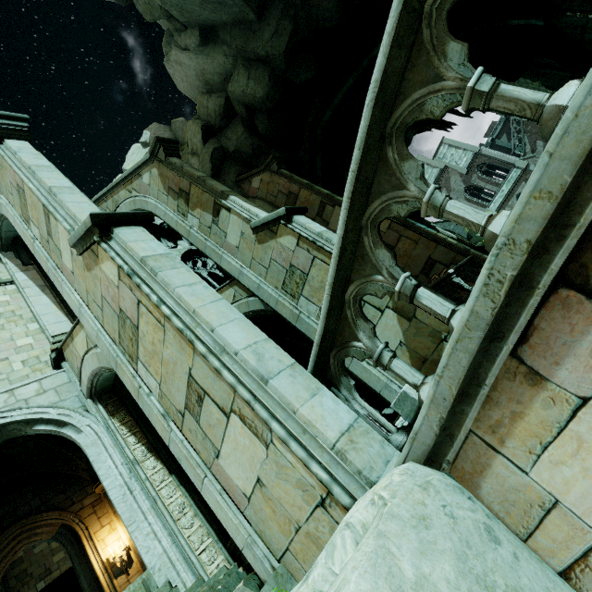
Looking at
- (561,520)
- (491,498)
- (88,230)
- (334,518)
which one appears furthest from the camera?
(88,230)

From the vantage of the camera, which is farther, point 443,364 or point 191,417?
point 191,417

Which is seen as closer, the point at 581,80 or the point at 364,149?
the point at 581,80

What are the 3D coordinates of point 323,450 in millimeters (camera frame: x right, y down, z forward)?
(241, 1359, 2611)

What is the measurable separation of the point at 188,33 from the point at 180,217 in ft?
36.8

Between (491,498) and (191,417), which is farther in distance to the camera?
(191,417)

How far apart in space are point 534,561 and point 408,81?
334cm

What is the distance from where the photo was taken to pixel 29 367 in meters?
8.70

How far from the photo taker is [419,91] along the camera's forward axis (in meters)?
2.06

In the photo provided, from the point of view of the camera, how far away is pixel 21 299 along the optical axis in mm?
10688

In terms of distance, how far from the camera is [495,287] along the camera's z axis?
5.68ft

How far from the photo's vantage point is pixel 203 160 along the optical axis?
16.7 m

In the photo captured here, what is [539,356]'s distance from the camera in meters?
1.84

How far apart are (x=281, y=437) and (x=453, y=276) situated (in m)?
7.21

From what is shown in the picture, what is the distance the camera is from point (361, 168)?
2393 millimetres

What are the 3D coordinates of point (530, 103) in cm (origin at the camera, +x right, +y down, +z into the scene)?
(136, -112, 171)

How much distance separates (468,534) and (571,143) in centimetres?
223

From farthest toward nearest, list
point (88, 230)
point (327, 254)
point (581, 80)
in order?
point (327, 254) → point (88, 230) → point (581, 80)

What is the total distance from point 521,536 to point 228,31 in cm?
1843

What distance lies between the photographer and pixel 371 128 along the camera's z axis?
7.43ft

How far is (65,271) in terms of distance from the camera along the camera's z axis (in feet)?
20.5

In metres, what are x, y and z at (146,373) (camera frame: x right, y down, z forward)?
(-2.36, 1.22, 4.67)

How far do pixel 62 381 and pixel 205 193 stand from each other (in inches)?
267
